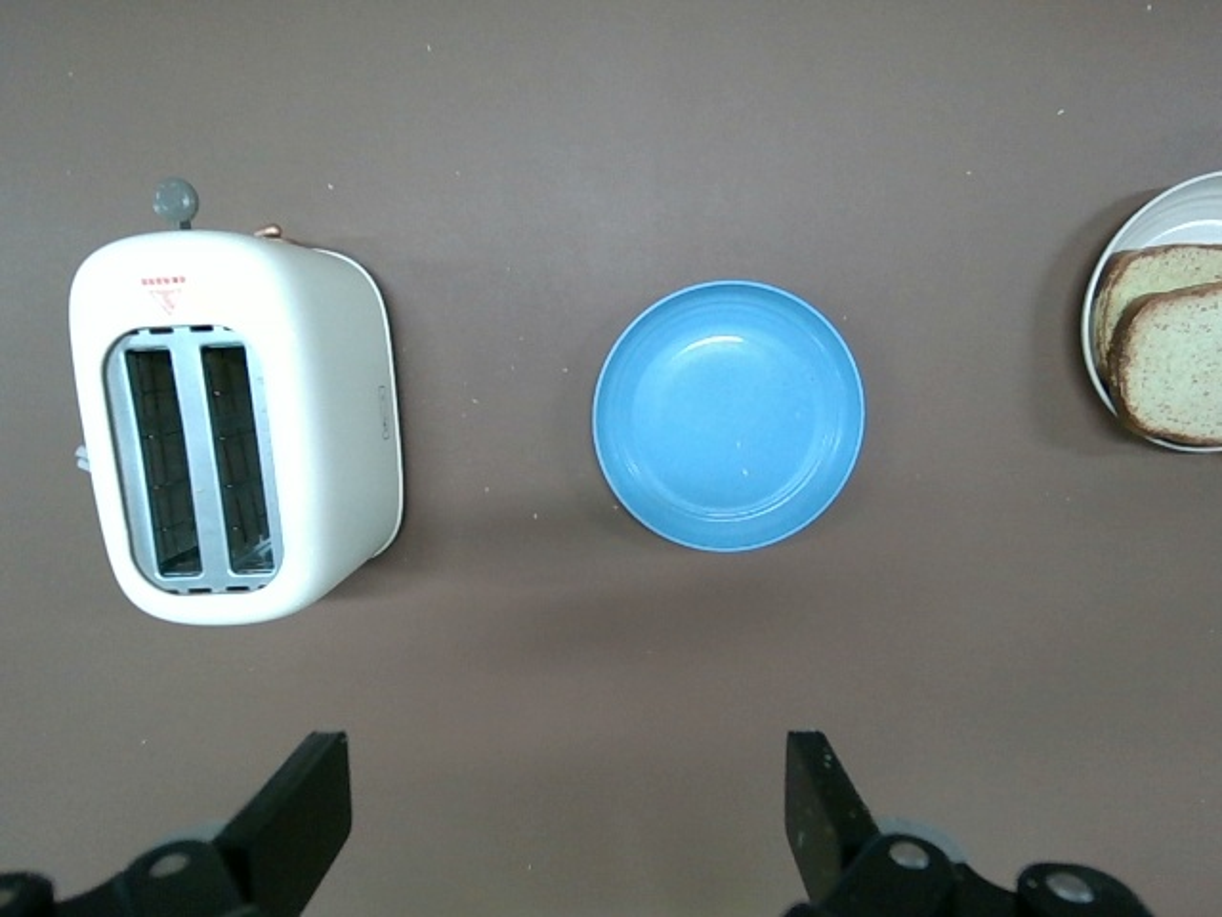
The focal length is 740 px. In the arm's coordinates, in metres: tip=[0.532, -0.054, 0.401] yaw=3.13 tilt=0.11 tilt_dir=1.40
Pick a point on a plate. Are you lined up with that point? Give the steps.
Plate: at (728, 396)
Where the gripper would land: (612, 445)
Offset right in the image: about 0.087 m
Offset up in the image: about 0.033 m
Image right, in the arm's axes = (cos(yaw), sin(yaw)) = (cos(3.13), sin(3.13)) = (-1.000, 0.012)
Image up, in the arm's axes = (-sin(yaw), cos(yaw)) = (-0.012, -1.000)
Move = offset right * image right + offset up * image up = 0.087 * (-1.000, 0.012) + 0.033 * (-0.012, -1.000) = (-0.087, -0.032) m
Target = tip + move = (0.532, -0.054) + (-0.087, -0.032) = (0.445, -0.086) m
Length of the move = sqrt((-0.087)^2 + (-0.032)^2) = 0.093 m
Lined up (within 0.02 m)? 0.093 >= 0.02, so no
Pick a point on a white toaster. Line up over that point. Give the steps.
White toaster: at (235, 362)
Where the gripper would land: (612, 445)
Offset right in the image: about -0.211 m
Offset up in the image: about 0.073 m
Image right, in the arm's axes = (cos(yaw), sin(yaw)) = (cos(3.13), sin(3.13)) = (-1.000, 0.012)
Image up, in the arm's axes = (-sin(yaw), cos(yaw)) = (-0.012, -1.000)
Move = offset right * image right + offset up * image up = -0.211 * (-1.000, 0.012) + 0.073 * (-0.012, -1.000) = (0.210, -0.076) m
Target = tip + move = (0.532, -0.054) + (0.210, -0.076) = (0.742, -0.130) m
Length of the move = sqrt(0.210^2 + (-0.076)^2) = 0.223 m
Lined up before the move (within 0.02 m)? 0.223 >= 0.02, so no
